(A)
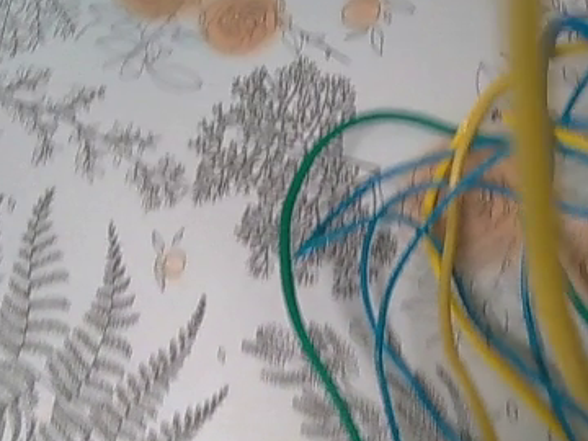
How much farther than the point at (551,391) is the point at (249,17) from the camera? 76 millimetres
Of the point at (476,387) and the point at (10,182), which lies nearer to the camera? The point at (476,387)
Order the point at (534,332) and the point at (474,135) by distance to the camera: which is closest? The point at (534,332)
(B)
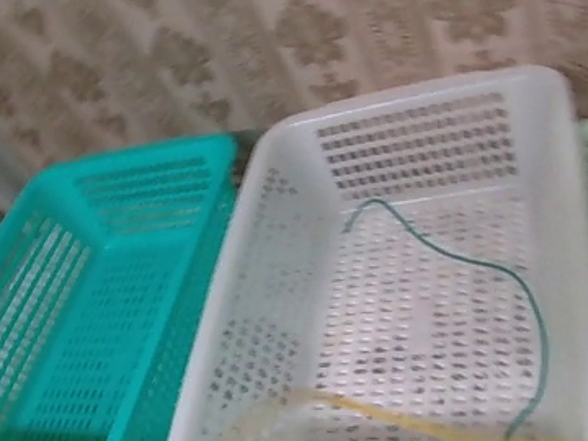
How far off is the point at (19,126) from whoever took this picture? 806 millimetres
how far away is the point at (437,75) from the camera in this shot 555 millimetres
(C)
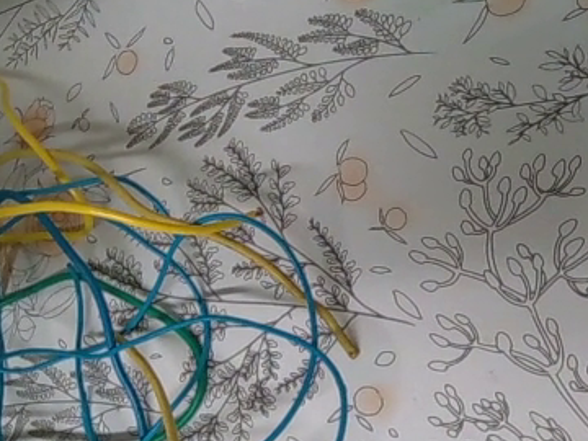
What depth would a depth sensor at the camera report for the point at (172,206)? 224 millimetres
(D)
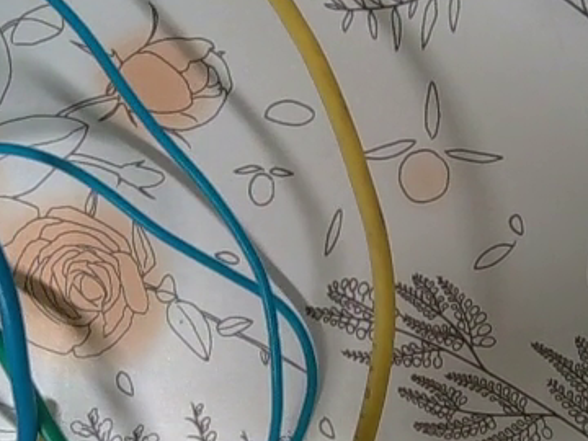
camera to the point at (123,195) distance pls 115 millimetres
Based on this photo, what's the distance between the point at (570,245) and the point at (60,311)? 92 millimetres
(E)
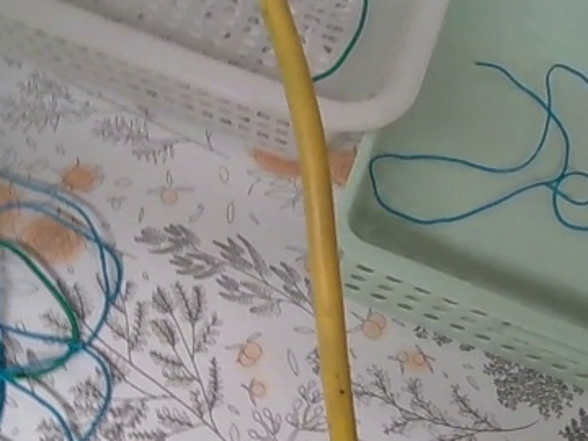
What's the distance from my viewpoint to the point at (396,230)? 371 millimetres
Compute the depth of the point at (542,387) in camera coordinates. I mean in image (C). 165 millimetres
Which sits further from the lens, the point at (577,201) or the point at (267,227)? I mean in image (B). The point at (267,227)
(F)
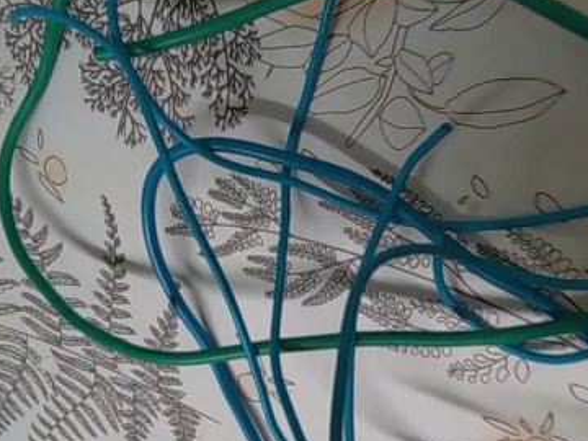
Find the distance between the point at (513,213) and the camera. 115 millimetres
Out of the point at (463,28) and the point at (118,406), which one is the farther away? The point at (118,406)
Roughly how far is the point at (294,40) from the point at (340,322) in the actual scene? 59 millimetres
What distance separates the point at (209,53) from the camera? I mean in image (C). 225 millimetres
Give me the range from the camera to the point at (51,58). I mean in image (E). 353 millimetres
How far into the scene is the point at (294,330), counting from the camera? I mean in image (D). 114 millimetres
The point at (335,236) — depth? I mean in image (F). 133 millimetres
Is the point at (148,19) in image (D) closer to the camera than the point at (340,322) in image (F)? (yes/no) Yes
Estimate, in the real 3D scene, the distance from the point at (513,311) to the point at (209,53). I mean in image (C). 132 millimetres
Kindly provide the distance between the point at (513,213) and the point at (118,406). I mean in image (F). 120 millimetres
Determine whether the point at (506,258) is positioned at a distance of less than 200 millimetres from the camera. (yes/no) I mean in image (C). Yes
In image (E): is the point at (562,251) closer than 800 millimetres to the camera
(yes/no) Yes
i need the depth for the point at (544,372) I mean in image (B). 421 millimetres
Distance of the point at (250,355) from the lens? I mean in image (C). 205 millimetres
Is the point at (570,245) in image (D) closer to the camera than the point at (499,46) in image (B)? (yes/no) Yes
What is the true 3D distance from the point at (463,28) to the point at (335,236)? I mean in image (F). 47 millimetres
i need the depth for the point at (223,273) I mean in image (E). 348 millimetres
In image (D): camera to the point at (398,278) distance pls 112 millimetres
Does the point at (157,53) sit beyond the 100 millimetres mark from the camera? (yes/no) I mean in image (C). Yes
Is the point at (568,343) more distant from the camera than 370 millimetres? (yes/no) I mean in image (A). No
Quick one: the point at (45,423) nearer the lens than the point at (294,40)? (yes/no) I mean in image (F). No
